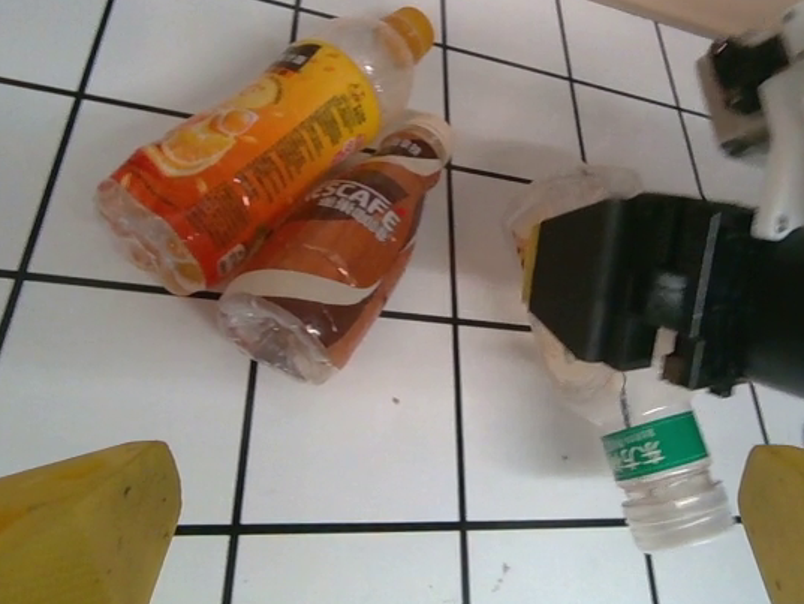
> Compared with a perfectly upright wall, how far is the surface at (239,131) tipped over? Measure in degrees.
88°.
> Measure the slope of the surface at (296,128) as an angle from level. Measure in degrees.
26°.
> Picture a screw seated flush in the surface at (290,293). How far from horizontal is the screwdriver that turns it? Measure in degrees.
86°.
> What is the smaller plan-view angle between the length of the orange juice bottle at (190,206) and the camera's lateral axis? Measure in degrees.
53°.
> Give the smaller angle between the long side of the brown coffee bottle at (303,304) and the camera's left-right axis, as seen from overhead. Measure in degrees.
59°.
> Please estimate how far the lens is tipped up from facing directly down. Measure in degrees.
28°.
